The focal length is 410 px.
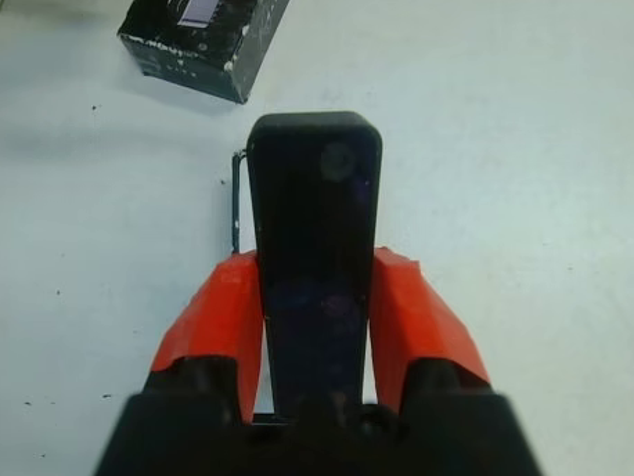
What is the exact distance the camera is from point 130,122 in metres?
0.204

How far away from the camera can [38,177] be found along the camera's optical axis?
0.199 meters

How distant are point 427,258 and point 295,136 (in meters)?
0.106

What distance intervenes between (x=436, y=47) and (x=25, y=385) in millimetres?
239

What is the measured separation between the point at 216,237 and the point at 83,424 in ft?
0.321

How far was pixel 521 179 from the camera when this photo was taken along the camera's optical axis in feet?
0.608

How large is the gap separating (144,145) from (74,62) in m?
0.060

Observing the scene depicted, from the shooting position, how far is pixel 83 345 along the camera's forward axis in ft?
0.573

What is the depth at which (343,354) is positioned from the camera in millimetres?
116

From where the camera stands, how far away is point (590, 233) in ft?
0.581

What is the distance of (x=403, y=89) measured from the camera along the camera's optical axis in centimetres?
20.1

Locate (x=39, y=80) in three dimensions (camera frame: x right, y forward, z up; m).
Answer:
(-0.137, 0.214, 0.077)

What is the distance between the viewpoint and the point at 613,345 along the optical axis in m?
0.163

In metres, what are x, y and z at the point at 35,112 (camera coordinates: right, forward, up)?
(-0.137, 0.209, 0.060)

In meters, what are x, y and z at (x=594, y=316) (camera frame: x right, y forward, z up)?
(0.114, 0.167, -0.032)

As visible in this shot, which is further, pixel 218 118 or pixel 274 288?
pixel 218 118

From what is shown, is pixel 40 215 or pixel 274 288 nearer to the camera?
pixel 274 288

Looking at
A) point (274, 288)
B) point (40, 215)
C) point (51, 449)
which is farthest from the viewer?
point (40, 215)

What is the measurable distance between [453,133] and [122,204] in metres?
0.153

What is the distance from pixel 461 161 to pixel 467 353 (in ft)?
0.432

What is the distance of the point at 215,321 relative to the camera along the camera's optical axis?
8.2 centimetres

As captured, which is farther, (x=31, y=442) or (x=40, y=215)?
(x=40, y=215)

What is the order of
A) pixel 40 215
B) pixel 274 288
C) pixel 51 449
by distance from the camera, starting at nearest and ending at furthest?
1. pixel 274 288
2. pixel 51 449
3. pixel 40 215
